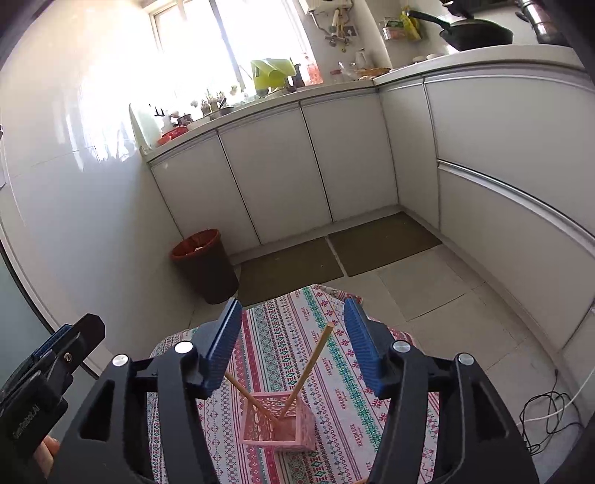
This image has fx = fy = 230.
- Which one is more in the foreground, the spot at (456, 176) or the spot at (234, 70)?
- The nearer one is the spot at (456, 176).
- What's the distance from my viewpoint to the spot at (372, 205)?
- The camera is 1.214 m from the spot at (372, 205).
- Tell me which of the spot at (323, 208) and the spot at (432, 178) is more distant from the lens.
- The more distant is the spot at (323, 208).
